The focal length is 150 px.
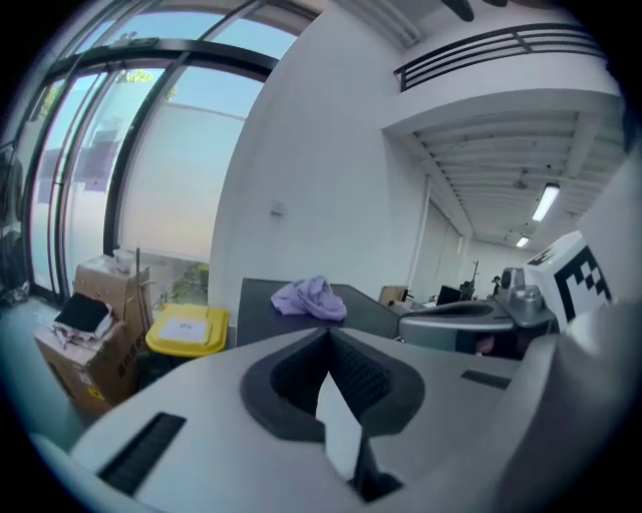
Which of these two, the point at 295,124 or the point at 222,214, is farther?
the point at 295,124

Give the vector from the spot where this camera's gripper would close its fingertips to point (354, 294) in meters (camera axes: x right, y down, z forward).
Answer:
(0.152, 0.147, 0.636)

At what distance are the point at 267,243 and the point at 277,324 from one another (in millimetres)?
691

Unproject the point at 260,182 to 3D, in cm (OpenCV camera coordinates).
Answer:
(-39.7, -45.7, 86.6)

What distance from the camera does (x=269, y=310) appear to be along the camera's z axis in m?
0.428

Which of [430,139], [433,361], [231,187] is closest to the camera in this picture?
[433,361]

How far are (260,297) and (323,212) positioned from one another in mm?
815

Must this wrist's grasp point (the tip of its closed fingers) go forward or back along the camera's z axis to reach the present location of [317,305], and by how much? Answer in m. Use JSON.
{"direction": "forward", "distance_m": 0.348}

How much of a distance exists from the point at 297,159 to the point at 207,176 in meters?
0.689

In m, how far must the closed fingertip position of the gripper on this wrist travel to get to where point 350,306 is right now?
0.511

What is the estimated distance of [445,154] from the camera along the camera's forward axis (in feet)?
4.976

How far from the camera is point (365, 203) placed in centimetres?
132.6

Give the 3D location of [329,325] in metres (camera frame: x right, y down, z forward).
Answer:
(0.019, 0.207, 0.419)

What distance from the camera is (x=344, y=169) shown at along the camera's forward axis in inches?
45.21

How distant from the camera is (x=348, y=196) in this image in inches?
47.92

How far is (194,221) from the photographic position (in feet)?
2.952

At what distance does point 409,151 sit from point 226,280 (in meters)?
2.361

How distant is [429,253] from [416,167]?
170.9cm

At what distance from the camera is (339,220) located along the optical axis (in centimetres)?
121.4

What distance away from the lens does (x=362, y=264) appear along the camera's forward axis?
1428mm

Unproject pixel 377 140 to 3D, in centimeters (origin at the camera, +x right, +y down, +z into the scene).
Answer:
(55.1, -115.6, 126.8)

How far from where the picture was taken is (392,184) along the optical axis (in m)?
1.487

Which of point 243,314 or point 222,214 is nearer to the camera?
point 243,314

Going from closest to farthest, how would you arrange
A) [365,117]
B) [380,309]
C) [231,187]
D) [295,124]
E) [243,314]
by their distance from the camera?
[243,314] → [380,309] → [231,187] → [295,124] → [365,117]

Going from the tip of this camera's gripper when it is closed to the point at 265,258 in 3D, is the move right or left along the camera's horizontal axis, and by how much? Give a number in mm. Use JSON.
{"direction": "left", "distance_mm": 391}

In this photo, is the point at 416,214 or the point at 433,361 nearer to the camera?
the point at 433,361

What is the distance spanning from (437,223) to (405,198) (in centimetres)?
168.0
